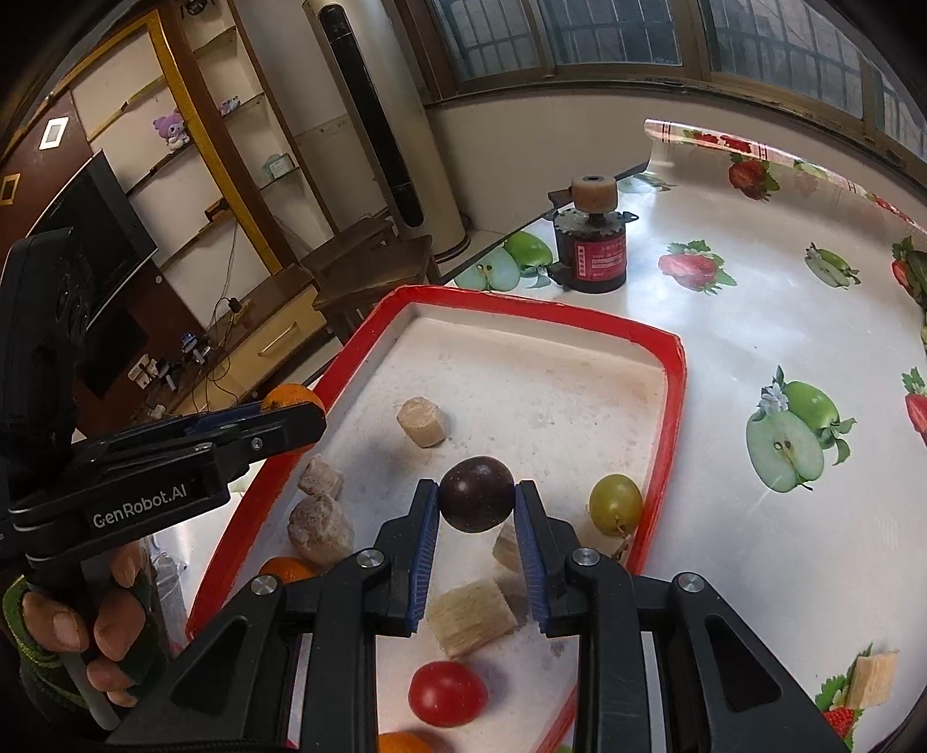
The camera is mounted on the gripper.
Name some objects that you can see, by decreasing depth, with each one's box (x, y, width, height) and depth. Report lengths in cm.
1. wooden cabinet: [171, 267, 155, 148], 144.4 cm
2. brown wooden chair: [302, 218, 138, 125], 106.9 cm
3. white red-rimmed tray: [188, 287, 498, 466], 20.3 cm
4. beige cut chunk: [397, 396, 49, 52], 19.6 cm
5. beige cut chunk: [298, 456, 46, 43], 18.3 cm
6. beige cut chunk: [287, 494, 67, 72], 15.9 cm
7. green grape: [589, 474, 54, 62], 14.2 cm
8. beige cut chunk: [492, 518, 29, 55], 14.1 cm
9. beige cut chunk: [426, 579, 91, 80], 12.3 cm
10. red cherry tomato: [408, 661, 80, 67], 10.2 cm

